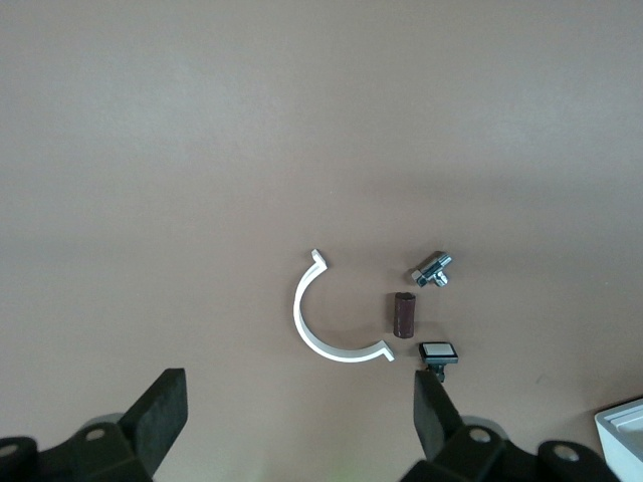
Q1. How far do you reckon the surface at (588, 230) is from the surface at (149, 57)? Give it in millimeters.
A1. 636 millimeters.

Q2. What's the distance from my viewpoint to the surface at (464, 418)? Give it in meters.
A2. 0.628 meters.

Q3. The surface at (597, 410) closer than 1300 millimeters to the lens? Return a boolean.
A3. True

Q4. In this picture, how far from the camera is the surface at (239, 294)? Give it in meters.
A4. 0.569 meters.

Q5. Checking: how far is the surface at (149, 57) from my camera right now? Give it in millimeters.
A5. 486 millimeters.

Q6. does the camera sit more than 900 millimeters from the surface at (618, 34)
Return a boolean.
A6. False

